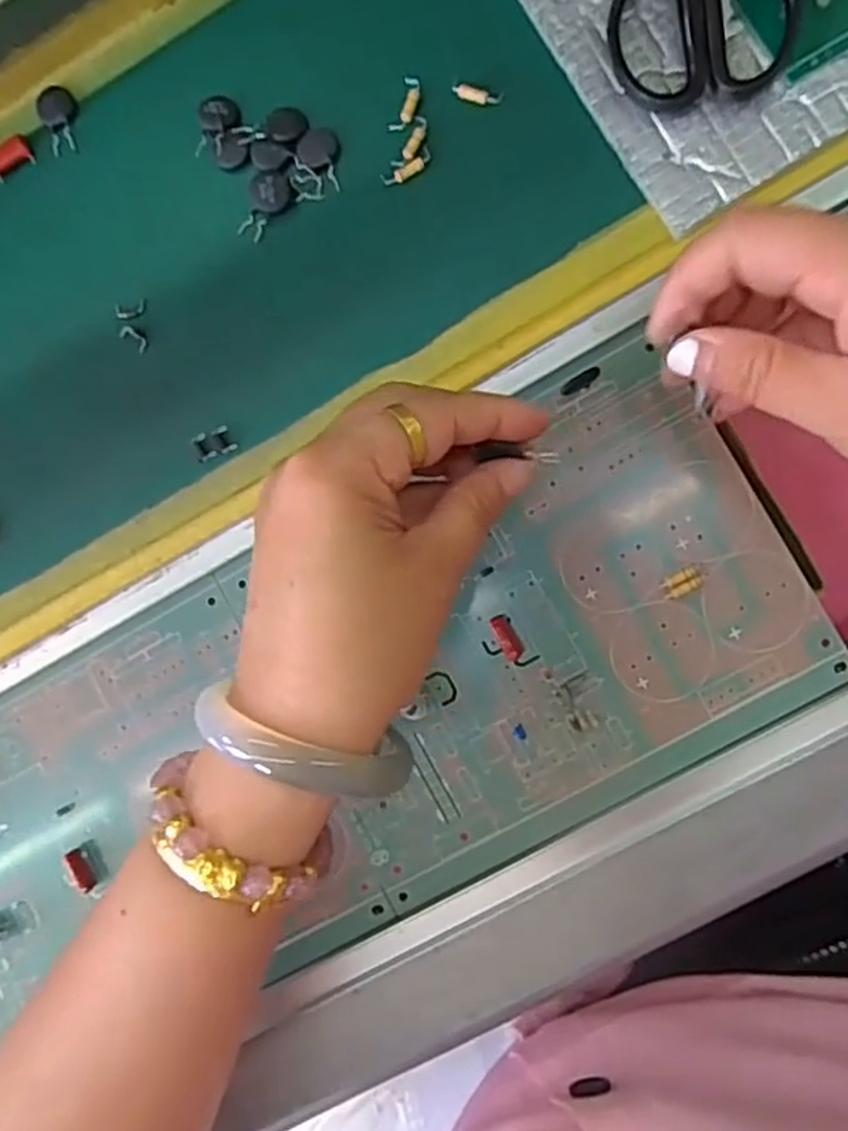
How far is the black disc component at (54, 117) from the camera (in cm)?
31.5
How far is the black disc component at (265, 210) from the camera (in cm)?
29.7
